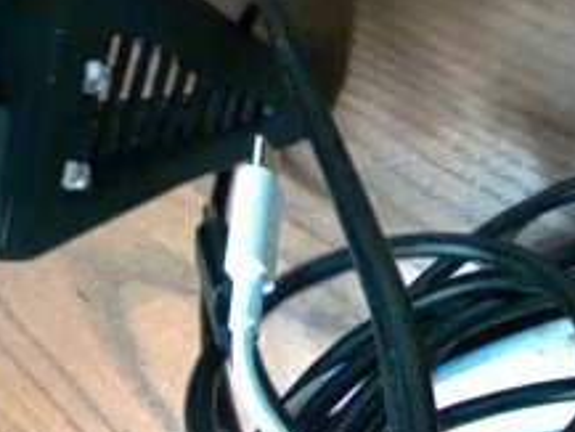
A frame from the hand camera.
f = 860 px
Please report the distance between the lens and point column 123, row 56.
~6.6 inches
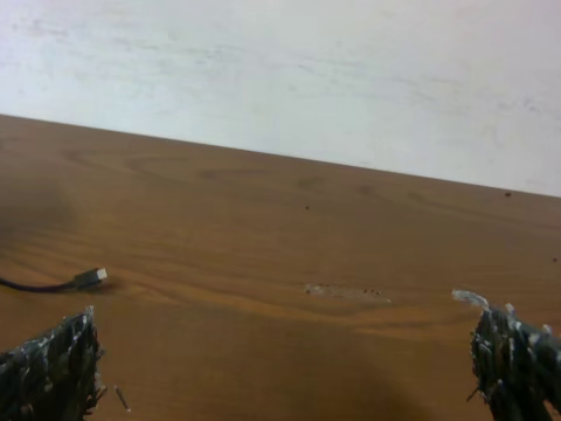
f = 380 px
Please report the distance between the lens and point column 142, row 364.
~10.5 inches
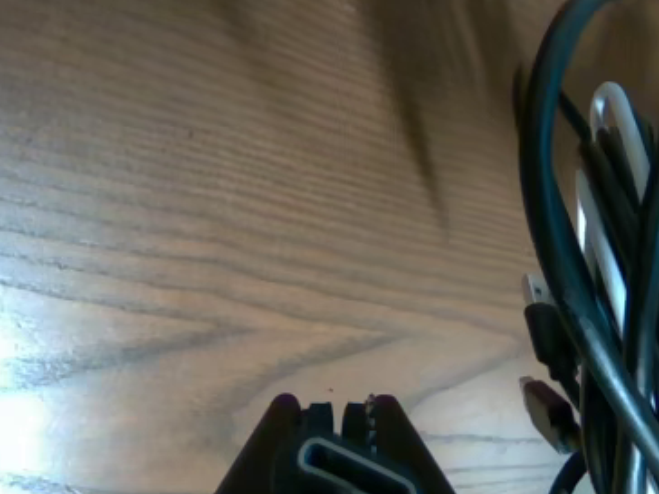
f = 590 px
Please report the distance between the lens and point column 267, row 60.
~8.0 inches
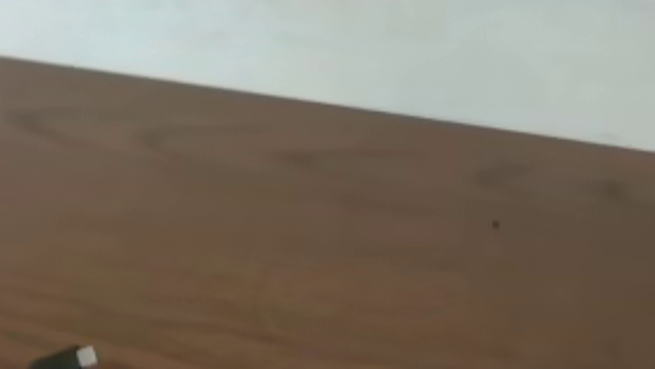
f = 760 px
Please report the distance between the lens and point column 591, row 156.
~22.5 inches
